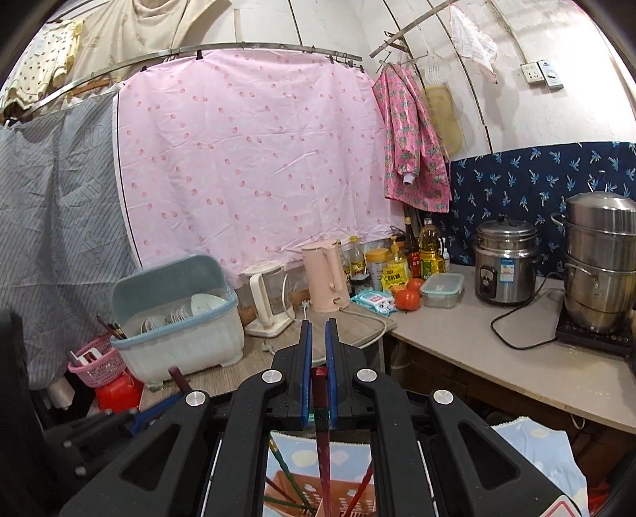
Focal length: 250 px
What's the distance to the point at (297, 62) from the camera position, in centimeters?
around 83.4cm
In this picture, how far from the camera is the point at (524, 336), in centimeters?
around 48.3cm
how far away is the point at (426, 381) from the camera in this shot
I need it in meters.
around 0.799m
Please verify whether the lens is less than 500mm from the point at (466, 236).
no
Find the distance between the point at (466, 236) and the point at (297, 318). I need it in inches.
around 34.1in
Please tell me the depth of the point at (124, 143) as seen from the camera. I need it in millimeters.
around 582mm
